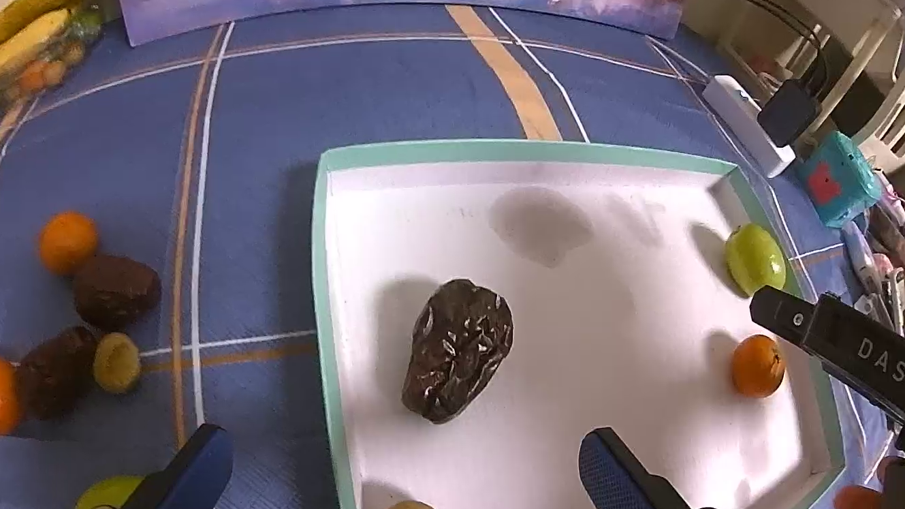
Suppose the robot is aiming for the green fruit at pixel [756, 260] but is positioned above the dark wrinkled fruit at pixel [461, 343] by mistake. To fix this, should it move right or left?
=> Right
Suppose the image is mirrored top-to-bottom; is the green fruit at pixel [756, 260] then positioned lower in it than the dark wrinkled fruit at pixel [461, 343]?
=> Yes
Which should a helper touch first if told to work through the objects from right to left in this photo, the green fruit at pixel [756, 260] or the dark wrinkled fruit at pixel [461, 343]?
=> The green fruit
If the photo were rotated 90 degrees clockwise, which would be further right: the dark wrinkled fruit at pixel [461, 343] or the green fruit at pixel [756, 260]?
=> The green fruit
